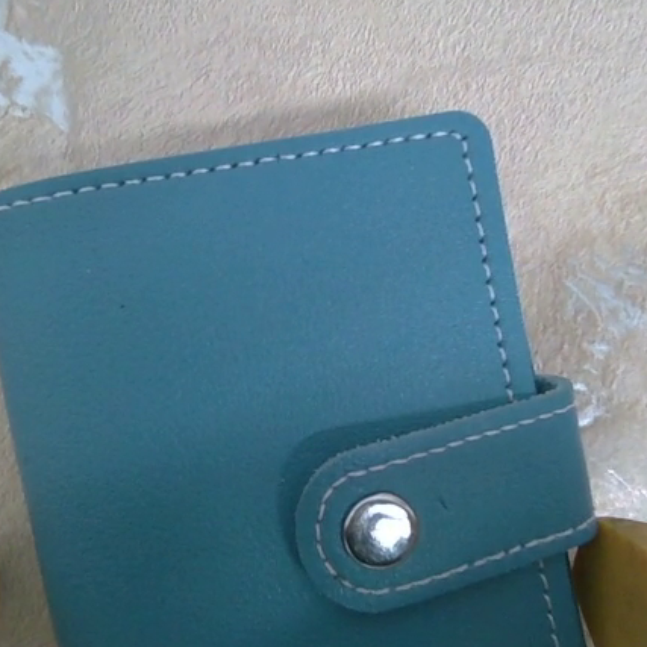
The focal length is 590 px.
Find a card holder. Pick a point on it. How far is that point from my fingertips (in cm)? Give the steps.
Where the fingertips would meet: pixel (276, 550), depth ≈ 9.4 cm
Card holder: pixel (247, 385), depth ≈ 7.4 cm
Ahead = object depth - fingertip depth = 7.4 - 9.4 = -2.0 cm
Right of the fingertips ≈ -0.4 cm
Down from the fingertips ≈ -2.8 cm
Straight-line distance = sqrt(ahead^2 + right^2 + down^2) = sqrt((-2.0)^2 + (-0.4)^2 + (-2.8)^2) = 3.5 cm
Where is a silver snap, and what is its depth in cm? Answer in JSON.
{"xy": [379, 529], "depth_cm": 7.0}
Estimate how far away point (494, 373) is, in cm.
7.6
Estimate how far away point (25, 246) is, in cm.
7.3
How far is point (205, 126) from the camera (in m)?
0.097
